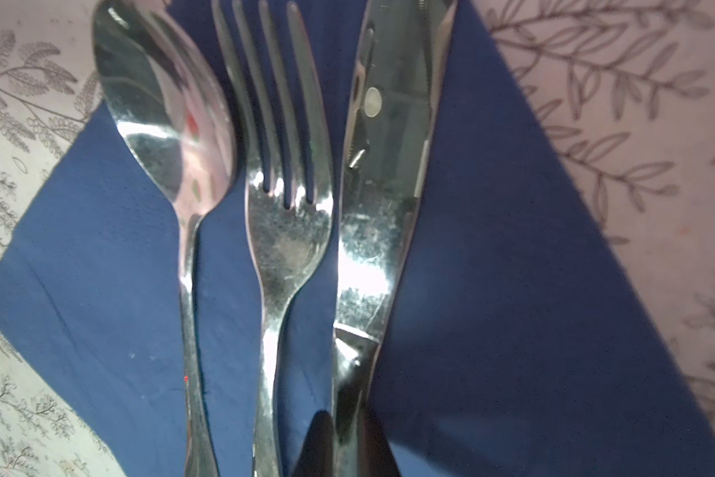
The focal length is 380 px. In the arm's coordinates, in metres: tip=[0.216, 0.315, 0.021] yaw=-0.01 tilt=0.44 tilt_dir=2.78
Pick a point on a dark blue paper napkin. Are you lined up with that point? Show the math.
Dark blue paper napkin: at (562, 460)
Where the gripper would land: (341, 433)
Gap right in the image ≈ 0.048 m
Gap up in the image ≈ 0.006 m (as if seen from straight overhead; perspective puts the point's pixel below the landing spot)
Image right, in the arm's axes = (cos(yaw), sin(yaw)) = (cos(-0.01), sin(-0.01)) = (1.000, -0.010)
Image up, in the arm's axes = (-sin(yaw), cos(yaw)) = (0.010, 1.000)
Move = gap right · image right + gap up · image up = 0.048 · (1.000, -0.010) + 0.006 · (0.010, 1.000) = (0.048, 0.006) m
Target = tip + move = (0.216, 0.315) + (0.048, 0.006) = (0.264, 0.321) m
Distance to move = √(0.048² + 0.006²) = 0.048 m
Lined up (within 0.02 m)? 0.048 ≥ 0.02, so no
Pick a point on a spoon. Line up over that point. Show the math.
Spoon: at (161, 87)
Where the gripper would land: (341, 433)
Gap right in the image ≈ -0.036 m
Gap up in the image ≈ 0.077 m
Image right, in the arm's axes = (cos(yaw), sin(yaw)) = (cos(-0.01), sin(-0.01)) = (1.000, -0.010)
Image up, in the arm's axes = (-sin(yaw), cos(yaw)) = (0.010, 1.000)
Move = gap right · image right + gap up · image up = -0.036 · (1.000, -0.010) + 0.077 · (0.010, 1.000) = (-0.035, 0.077) m
Target = tip + move = (0.216, 0.315) + (-0.035, 0.077) = (0.181, 0.392) m
Distance to move = √((-0.035)² + 0.077²) = 0.085 m
Lined up already (within 0.02 m)? 0.085 ≥ 0.02, so no
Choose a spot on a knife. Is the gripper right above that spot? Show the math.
Knife: at (404, 35)
Where the gripper would land: (341, 433)
Gap right in the image ≈ 0.011 m
Gap up in the image ≈ 0.085 m
Image right, in the arm's axes = (cos(yaw), sin(yaw)) = (cos(-0.01), sin(-0.01)) = (1.000, -0.010)
Image up, in the arm's axes = (-sin(yaw), cos(yaw)) = (0.010, 1.000)
Move = gap right · image right + gap up · image up = 0.011 · (1.000, -0.010) + 0.085 · (0.010, 1.000) = (0.012, 0.085) m
Target = tip + move = (0.216, 0.315) + (0.012, 0.085) = (0.228, 0.400) m
Distance to move = √(0.012² + 0.085²) = 0.086 m
Lined up (within 0.02 m)? 0.086 ≥ 0.02, so no
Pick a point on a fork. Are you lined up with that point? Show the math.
Fork: at (288, 218)
Where the gripper would land: (341, 433)
Gap right in the image ≈ -0.014 m
Gap up in the image ≈ 0.050 m
Image right, in the arm's axes = (cos(yaw), sin(yaw)) = (cos(-0.01), sin(-0.01)) = (1.000, -0.010)
Image up, in the arm's axes = (-sin(yaw), cos(yaw)) = (0.010, 1.000)
Move = gap right · image right + gap up · image up = -0.014 · (1.000, -0.010) + 0.050 · (0.010, 1.000) = (-0.013, 0.050) m
Target = tip + move = (0.216, 0.315) + (-0.013, 0.050) = (0.203, 0.365) m
Distance to move = √((-0.013)² + 0.050²) = 0.052 m
Lined up (within 0.02 m)? 0.052 ≥ 0.02, so no
